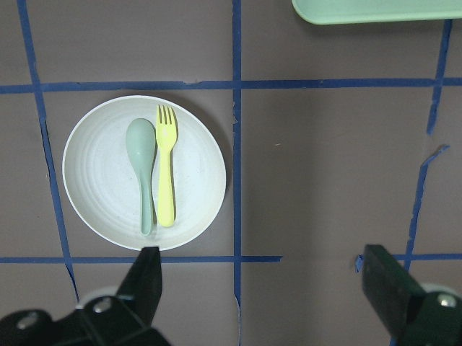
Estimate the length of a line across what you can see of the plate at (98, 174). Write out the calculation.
True span ≈ 19.7 cm
Edge pixels: (62, 172), (225, 172)
Span in pixels = 225 − 62 = 163 px
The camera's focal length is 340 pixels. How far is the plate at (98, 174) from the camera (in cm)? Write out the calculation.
Distance = focal length × true span ÷ span in pixels = 340 × 19.7 ÷ 163 = 41.1 cm
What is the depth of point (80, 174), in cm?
42.1
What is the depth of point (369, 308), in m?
0.50
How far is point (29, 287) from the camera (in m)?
0.49
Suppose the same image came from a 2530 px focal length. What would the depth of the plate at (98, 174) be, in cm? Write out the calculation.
Distance = focal length × true span ÷ span in pixels = 2530 × 19.7 ÷ 163 = 305.8 cm
